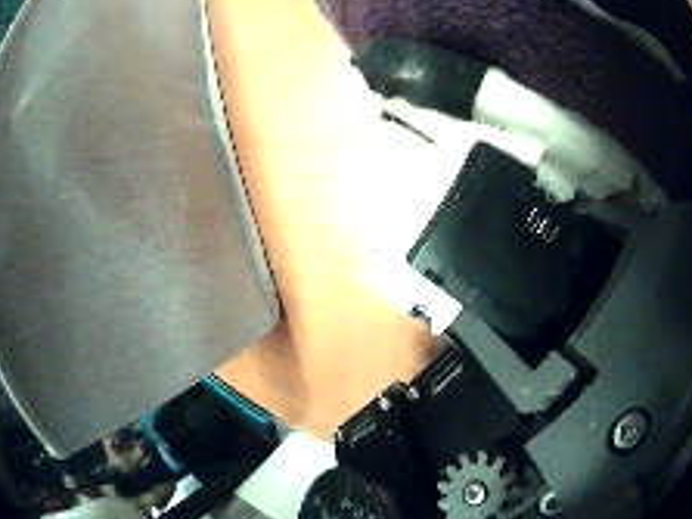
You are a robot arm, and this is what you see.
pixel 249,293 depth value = 0.141 m
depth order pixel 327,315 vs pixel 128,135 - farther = Pixel 327,315
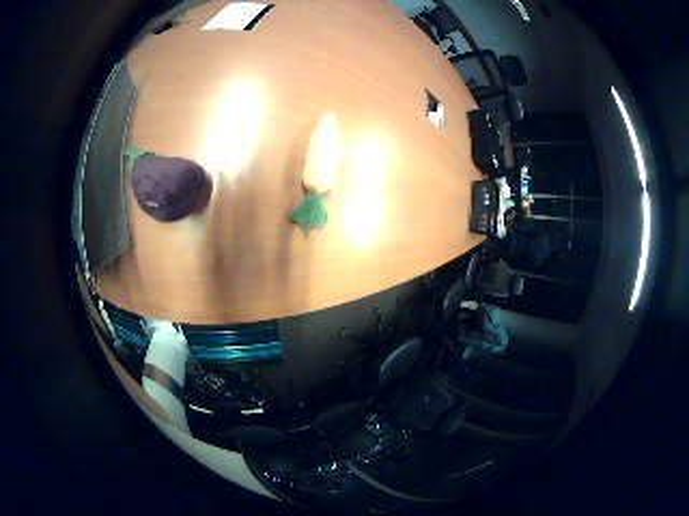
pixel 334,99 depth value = 0.310 m
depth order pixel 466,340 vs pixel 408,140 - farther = Pixel 466,340
